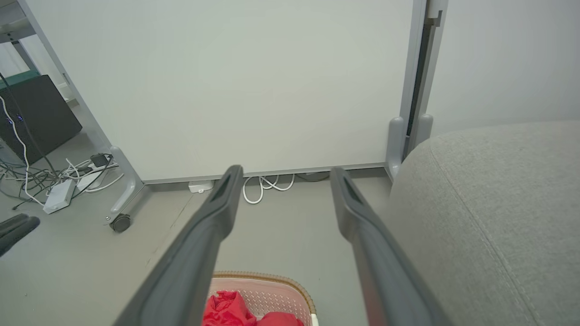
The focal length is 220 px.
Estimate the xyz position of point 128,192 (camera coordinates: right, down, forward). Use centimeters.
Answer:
(-59.5, 11.7, 81.6)

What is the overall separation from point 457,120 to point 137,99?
3.160ft

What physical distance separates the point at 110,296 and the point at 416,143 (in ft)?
3.23

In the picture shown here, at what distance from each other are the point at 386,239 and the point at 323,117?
61.6 centimetres

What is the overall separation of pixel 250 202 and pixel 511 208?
685 millimetres

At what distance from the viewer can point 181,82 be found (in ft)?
2.05

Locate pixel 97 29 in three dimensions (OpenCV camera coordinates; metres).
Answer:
(-0.499, -0.349, 0.552)

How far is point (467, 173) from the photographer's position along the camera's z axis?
0.919ft

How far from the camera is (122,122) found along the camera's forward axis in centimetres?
71.6

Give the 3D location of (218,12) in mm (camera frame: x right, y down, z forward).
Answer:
(-164, -357, 518)

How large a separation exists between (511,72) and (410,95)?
0.25 metres

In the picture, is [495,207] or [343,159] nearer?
[495,207]

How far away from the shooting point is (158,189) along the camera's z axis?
93.7cm

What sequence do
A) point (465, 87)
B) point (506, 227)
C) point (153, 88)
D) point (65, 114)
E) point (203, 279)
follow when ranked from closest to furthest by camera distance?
point (203, 279)
point (506, 227)
point (465, 87)
point (153, 88)
point (65, 114)

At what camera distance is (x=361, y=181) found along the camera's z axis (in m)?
0.79

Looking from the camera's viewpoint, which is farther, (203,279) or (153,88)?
(153,88)

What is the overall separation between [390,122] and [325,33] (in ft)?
1.04

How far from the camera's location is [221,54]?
0.57 m

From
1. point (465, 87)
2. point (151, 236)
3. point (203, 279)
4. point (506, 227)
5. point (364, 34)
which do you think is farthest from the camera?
point (151, 236)

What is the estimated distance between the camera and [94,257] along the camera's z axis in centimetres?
68.9

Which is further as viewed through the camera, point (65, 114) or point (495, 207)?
point (65, 114)

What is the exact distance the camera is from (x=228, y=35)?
1.789 feet

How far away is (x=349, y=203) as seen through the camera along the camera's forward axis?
0.08 m
